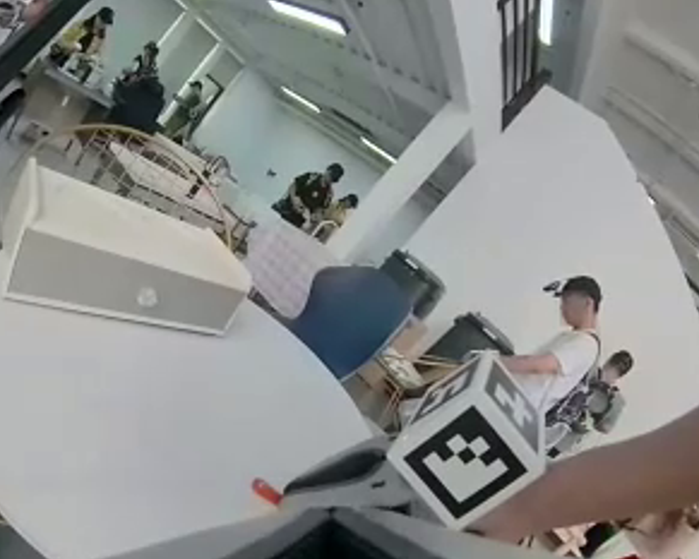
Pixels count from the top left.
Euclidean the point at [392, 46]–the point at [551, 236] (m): 2.41
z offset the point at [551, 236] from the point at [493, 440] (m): 3.09
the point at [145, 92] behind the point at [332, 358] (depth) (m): 2.33
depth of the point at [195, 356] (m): 0.36
